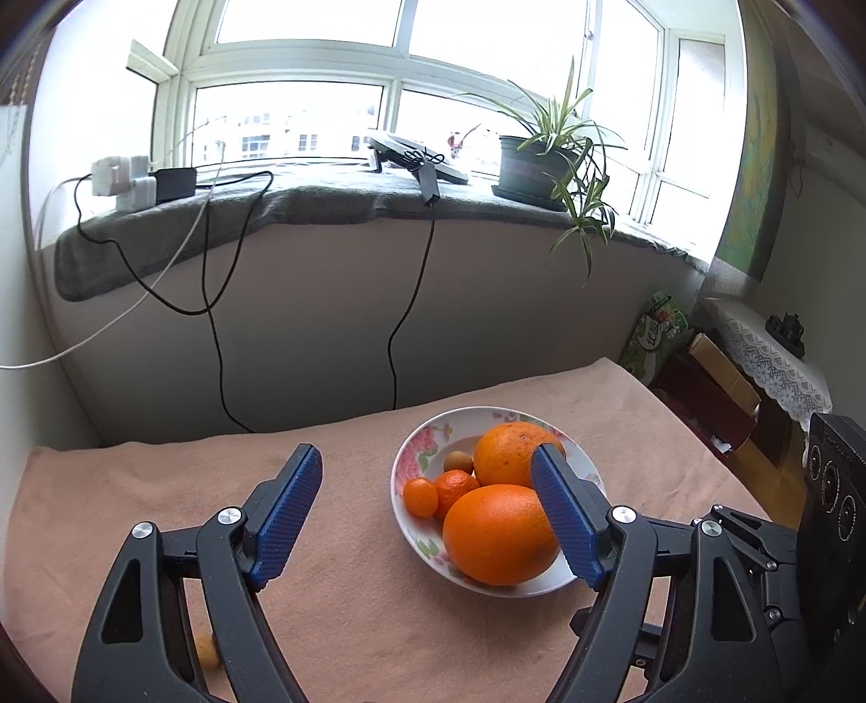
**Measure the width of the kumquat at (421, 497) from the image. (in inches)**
1.0in

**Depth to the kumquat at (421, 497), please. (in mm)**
213mm

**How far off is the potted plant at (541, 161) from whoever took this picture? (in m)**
0.450m

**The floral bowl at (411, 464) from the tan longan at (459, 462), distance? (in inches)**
1.5in

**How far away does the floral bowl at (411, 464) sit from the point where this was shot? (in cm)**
25.3cm

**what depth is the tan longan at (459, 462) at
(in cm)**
25.8cm

